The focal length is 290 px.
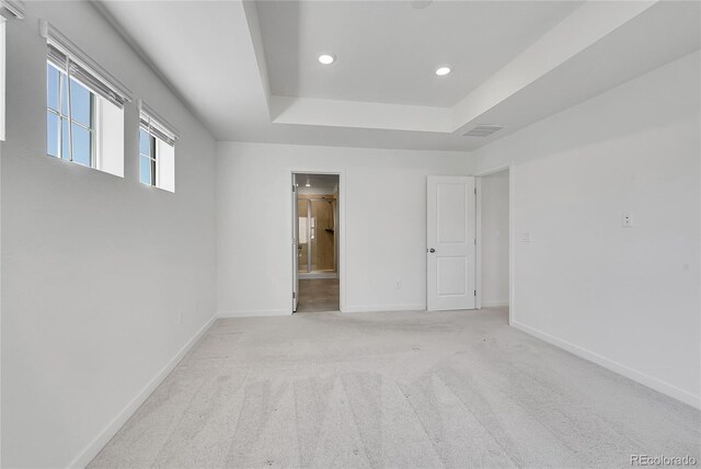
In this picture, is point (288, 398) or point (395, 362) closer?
point (288, 398)

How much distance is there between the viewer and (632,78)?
2338 mm

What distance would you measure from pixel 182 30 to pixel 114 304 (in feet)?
5.46

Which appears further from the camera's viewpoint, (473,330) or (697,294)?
(473,330)

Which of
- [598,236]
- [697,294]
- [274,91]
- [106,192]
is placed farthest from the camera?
[274,91]

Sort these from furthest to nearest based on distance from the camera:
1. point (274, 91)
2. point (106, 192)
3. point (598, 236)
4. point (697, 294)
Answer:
point (274, 91) → point (598, 236) → point (697, 294) → point (106, 192)

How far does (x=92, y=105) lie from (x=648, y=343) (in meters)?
4.14

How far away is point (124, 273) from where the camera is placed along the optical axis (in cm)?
183

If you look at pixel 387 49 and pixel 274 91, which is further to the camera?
pixel 274 91

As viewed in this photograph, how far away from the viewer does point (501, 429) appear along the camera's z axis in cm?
175

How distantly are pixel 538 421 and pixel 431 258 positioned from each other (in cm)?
262

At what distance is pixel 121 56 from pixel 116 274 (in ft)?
4.38

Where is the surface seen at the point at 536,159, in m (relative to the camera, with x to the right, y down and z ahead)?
(2.10, -0.85, 3.33)

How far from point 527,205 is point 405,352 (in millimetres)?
2218

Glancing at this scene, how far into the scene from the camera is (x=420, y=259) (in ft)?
14.5

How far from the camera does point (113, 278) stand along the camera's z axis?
172cm

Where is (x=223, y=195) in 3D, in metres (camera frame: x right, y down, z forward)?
(-1.72, -0.53, 4.02)

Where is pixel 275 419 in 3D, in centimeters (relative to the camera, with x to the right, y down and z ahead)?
(-47, 115, 184)

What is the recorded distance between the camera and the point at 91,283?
1546 mm

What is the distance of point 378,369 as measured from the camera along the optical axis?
2492 mm

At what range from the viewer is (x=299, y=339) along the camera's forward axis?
127 inches

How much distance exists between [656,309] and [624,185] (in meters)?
0.99

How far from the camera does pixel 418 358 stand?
270 centimetres
